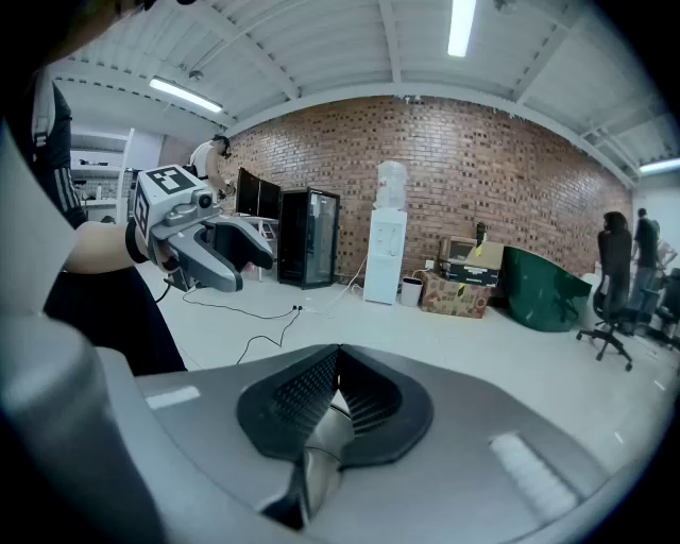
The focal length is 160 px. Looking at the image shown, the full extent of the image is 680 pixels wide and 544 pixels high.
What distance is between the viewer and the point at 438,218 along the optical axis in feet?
4.904

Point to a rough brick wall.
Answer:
[499,181]

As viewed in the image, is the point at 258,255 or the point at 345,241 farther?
the point at 345,241

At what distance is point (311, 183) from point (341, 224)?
0.662 metres

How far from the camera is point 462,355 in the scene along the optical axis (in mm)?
731

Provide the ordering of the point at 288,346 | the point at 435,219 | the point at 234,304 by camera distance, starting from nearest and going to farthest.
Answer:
the point at 288,346
the point at 234,304
the point at 435,219

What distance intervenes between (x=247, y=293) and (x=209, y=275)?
1.510 m

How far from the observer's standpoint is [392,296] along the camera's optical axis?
1397 millimetres

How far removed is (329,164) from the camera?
1.737 m

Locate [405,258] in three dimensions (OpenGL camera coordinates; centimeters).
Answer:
(70.3, 7.9, -168.4)

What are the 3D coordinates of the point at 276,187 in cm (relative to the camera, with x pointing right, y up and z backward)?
(-84.5, 102.9, -189.5)

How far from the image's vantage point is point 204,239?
0.155 metres

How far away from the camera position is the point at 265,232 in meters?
1.809

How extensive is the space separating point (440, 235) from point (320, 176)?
1.539 meters

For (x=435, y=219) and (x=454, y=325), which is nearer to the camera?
(x=454, y=325)

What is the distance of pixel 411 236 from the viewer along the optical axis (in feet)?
5.312

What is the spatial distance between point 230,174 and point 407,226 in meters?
3.002

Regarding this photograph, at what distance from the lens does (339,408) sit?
0.242 m
